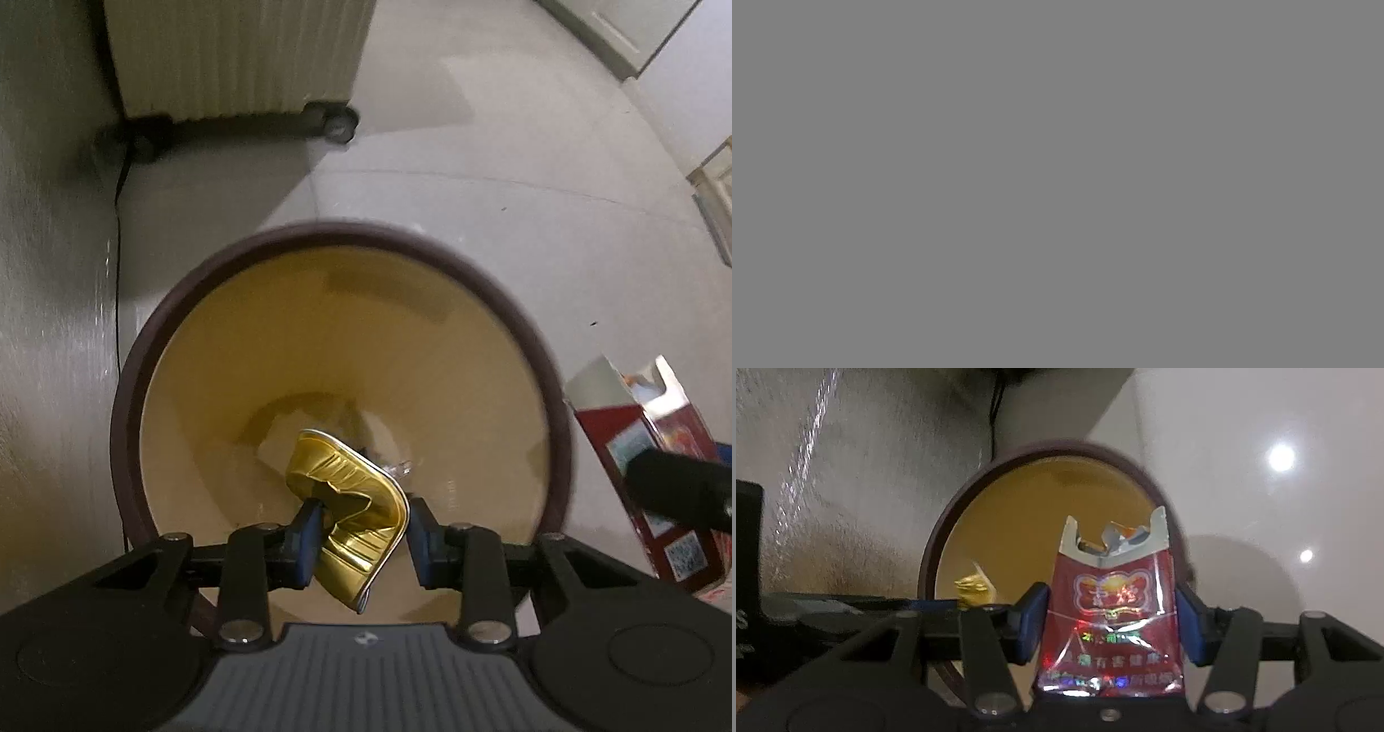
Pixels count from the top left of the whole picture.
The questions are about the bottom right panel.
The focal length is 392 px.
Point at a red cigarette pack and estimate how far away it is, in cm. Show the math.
Location: (1114, 613)
Edges: (1048, 607), (1175, 601)
Size in pixels = √((1175 − 1048)² + (607 − 601)²) = 127 px
Physical size ≈ 4.0 cm
Depth = focal length × physical size / size in pixels = 392 × 4.0 / 127 = 12.3 cm
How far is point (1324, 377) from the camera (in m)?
0.57
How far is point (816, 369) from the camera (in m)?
0.32
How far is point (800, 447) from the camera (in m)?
0.29
